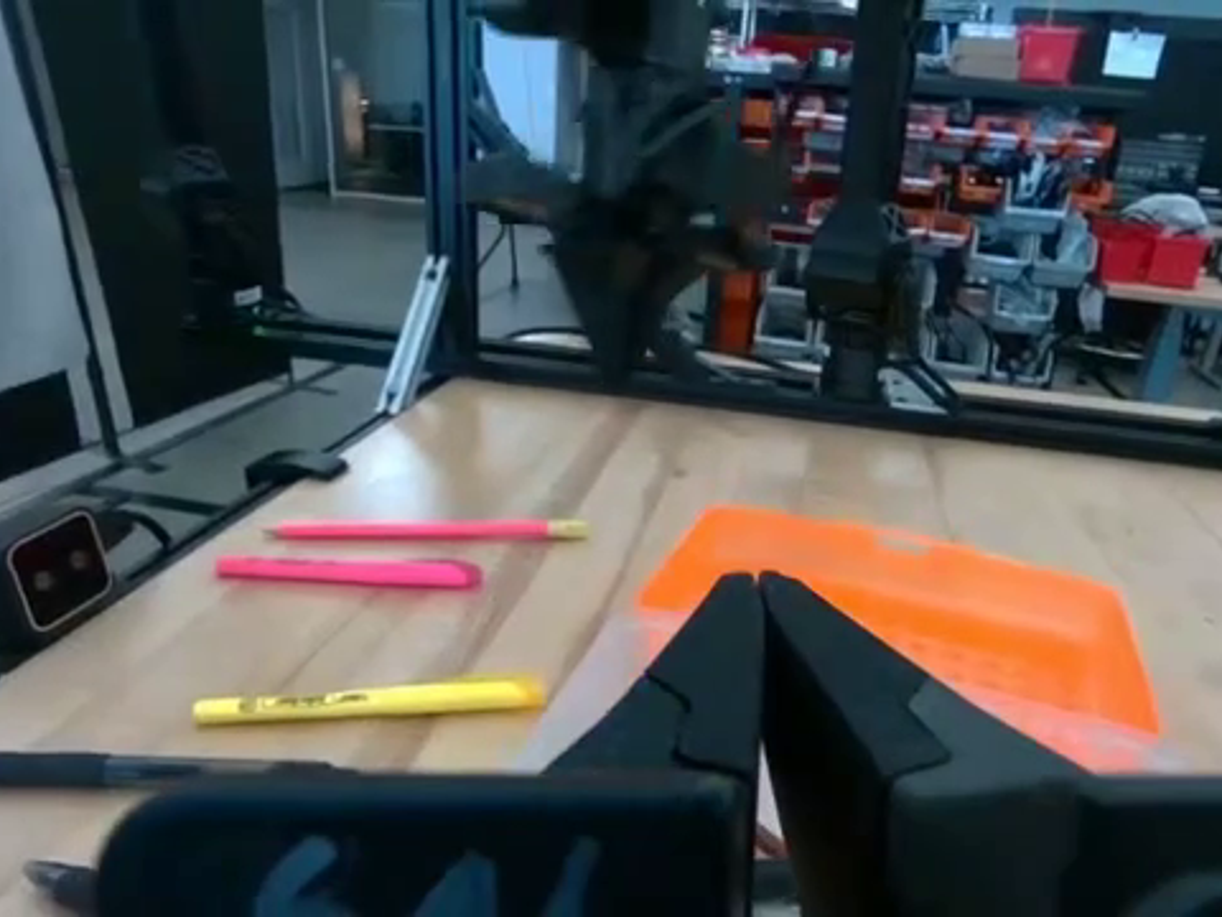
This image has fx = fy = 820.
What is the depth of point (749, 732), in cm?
6.4
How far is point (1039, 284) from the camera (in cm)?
206.1
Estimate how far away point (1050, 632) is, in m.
0.404
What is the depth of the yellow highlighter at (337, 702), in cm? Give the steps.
Physical span ≈ 13.7 cm
Endpoints: (194, 710), (542, 691)
Span in the image = √((542 − 194)² + (710 − 691)²) = 349 px
Depth = focal length × physical span ÷ span in the image = 820 × 13.7 ÷ 349 = 32.2 cm
